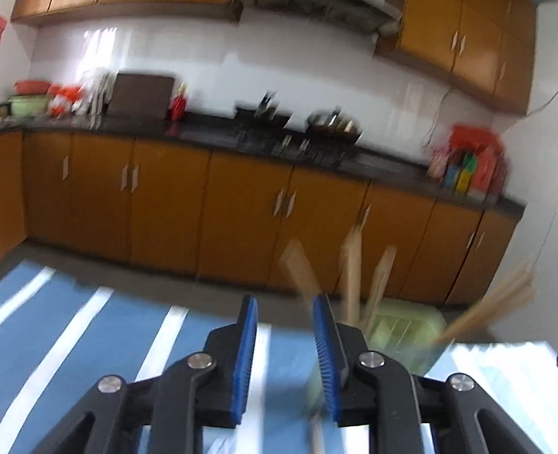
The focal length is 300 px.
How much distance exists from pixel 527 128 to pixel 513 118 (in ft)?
0.546

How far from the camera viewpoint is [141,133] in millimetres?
1225

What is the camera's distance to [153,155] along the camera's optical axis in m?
1.254

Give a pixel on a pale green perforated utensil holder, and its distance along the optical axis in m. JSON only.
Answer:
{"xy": [404, 328], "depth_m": 0.318}

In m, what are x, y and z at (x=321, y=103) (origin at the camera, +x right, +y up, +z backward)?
(0.260, 0.767, -1.741)

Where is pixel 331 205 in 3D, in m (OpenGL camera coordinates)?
(0.247, 0.100, -1.406)

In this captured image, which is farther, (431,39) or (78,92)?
(78,92)

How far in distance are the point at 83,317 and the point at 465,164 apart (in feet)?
7.173

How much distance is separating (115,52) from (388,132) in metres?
1.900

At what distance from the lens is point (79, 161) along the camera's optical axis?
4.026 ft

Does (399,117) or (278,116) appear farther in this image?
(399,117)

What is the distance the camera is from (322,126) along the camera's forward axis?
4.764 feet

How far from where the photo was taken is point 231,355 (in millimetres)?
77

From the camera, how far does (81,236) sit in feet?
4.522

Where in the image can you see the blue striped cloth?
[92, 377]

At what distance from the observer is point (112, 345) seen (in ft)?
1.104

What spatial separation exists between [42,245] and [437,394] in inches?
78.65

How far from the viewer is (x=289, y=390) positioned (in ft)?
1.143

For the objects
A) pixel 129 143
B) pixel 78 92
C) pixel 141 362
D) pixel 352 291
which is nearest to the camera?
pixel 352 291
